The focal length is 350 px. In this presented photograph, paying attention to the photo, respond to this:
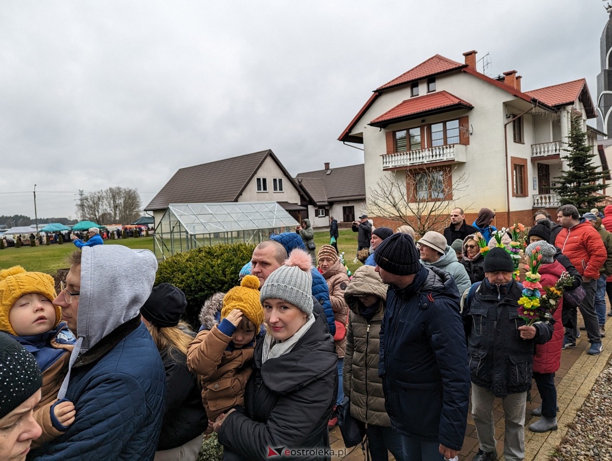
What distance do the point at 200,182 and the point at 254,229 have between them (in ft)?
65.7

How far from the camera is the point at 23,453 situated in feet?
3.64

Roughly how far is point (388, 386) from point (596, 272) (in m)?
5.03

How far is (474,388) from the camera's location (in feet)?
10.9

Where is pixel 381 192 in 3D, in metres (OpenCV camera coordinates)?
(5.04, -2.54, 23.52)

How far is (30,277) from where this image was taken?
88.3 inches

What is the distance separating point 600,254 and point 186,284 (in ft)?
21.3

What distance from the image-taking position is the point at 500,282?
10.5 ft

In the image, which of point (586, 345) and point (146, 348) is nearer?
point (146, 348)

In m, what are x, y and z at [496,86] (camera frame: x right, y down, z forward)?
(10.36, -7.81, 19.22)

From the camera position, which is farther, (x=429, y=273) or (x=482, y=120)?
(x=482, y=120)

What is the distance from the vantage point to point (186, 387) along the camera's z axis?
2072mm

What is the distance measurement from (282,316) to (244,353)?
37cm

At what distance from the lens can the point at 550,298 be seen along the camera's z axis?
3.28 meters

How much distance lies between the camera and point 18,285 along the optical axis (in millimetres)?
2209

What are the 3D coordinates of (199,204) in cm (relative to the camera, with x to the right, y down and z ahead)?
(-542, -131, 1798)

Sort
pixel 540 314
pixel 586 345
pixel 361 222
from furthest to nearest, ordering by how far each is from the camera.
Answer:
pixel 361 222, pixel 586 345, pixel 540 314

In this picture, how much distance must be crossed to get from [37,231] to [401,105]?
5992 cm

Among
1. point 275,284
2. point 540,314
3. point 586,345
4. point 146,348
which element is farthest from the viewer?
point 586,345

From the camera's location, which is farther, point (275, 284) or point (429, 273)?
point (429, 273)

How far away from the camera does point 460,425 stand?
7.56 ft

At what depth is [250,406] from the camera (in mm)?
2000

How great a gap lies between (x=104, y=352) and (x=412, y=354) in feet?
6.25
